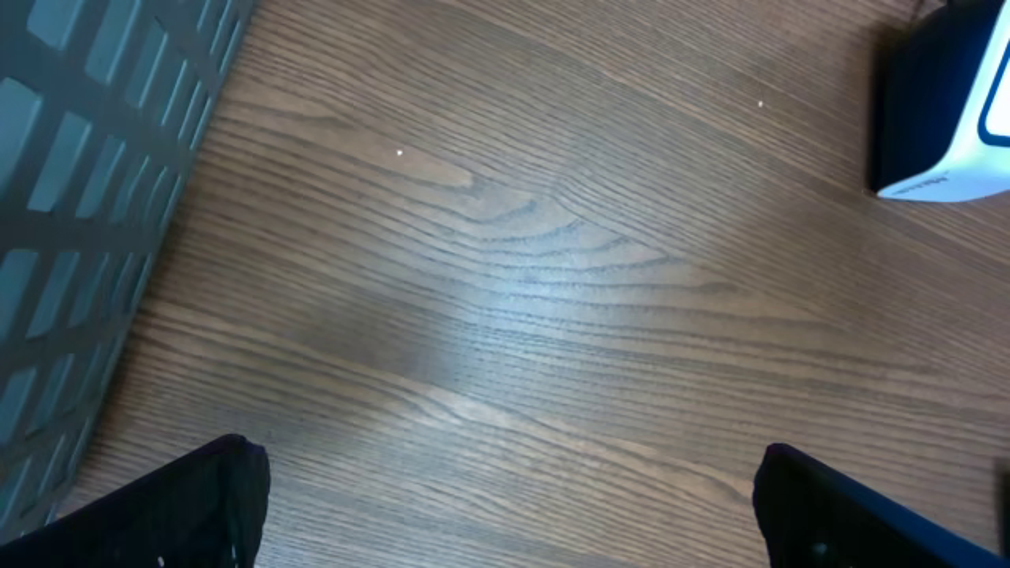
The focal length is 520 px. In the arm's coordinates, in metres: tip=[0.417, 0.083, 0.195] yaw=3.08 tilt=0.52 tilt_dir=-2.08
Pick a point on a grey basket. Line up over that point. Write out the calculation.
Grey basket: at (114, 63)
Going straight down, the gripper lands at: (419, 347)
Offset right in the image ≈ -0.092 m
Offset up in the image ≈ 0.093 m
Image right, in the arm's axes = (cos(yaw), sin(yaw)) = (cos(3.08), sin(3.08)) = (-0.998, 0.062)
Image up, in the arm's axes = (-sin(yaw), cos(yaw)) = (-0.062, -0.998)
Move = offset right · image right + offset up · image up = -0.092 · (-0.998, 0.062) + 0.093 · (-0.062, -0.998) = (0.086, -0.099) m
New position = tip + move = (0.417, 0.083) + (0.086, -0.099) = (0.503, -0.016) m
Distance to move = √(0.086² + (-0.099)²) = 0.131 m
Already lined up (within 0.02 m)? 0.131 ≥ 0.02, so no
